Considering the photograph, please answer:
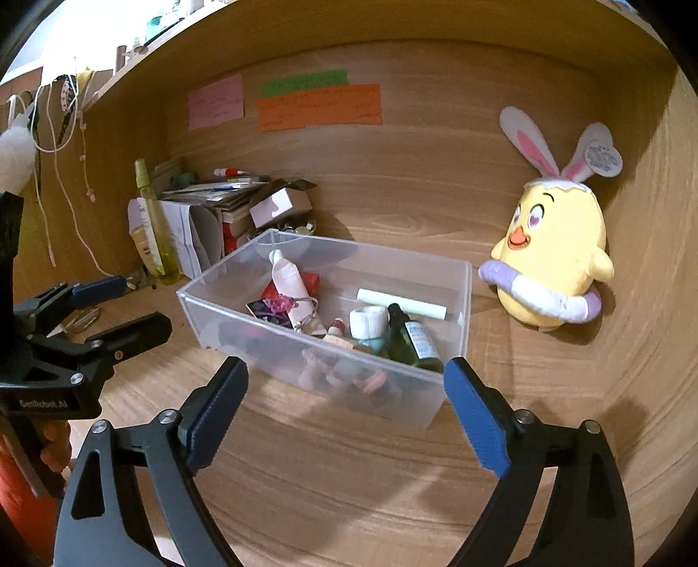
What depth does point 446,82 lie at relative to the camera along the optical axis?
0.868ft

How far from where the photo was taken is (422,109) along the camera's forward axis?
30.0cm

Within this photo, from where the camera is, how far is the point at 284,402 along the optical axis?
0.220 metres

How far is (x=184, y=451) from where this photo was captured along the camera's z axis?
0.058m

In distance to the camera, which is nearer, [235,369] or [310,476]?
[235,369]

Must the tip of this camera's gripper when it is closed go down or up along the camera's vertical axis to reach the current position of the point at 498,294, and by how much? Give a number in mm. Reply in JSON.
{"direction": "up", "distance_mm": 31}

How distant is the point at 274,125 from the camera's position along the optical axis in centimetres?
37.7

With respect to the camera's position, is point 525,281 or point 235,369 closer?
point 235,369

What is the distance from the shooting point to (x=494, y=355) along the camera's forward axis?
25.0 centimetres

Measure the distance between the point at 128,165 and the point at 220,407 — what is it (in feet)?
1.858

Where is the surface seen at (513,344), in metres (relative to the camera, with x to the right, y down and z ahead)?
(0.192, 0.062, 0.258)

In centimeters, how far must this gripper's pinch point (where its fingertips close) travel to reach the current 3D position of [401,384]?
5.8

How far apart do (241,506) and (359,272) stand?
0.276 metres

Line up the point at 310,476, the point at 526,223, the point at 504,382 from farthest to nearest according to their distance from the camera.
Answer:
the point at 526,223 > the point at 504,382 > the point at 310,476

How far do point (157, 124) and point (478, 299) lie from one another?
70.1 cm

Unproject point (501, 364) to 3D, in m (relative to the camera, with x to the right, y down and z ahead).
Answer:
(0.162, 0.078, 0.237)

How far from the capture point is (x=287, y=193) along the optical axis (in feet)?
1.205

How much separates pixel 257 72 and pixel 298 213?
27.1cm

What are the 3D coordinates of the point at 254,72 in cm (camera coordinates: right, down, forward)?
(-15.2, -36.8, 32.8)

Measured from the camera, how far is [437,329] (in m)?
0.286

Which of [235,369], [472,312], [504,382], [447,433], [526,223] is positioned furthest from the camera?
[472,312]

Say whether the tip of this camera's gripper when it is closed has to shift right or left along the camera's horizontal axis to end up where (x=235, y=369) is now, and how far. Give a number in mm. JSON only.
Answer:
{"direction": "left", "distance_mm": 45}

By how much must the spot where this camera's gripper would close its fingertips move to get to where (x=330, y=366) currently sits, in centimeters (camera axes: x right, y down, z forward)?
(-1.1, 1.8, 5.8)

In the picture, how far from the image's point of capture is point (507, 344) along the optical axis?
259 mm

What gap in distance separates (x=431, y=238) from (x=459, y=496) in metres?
0.352

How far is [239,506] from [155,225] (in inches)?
15.86

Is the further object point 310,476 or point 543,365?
point 543,365
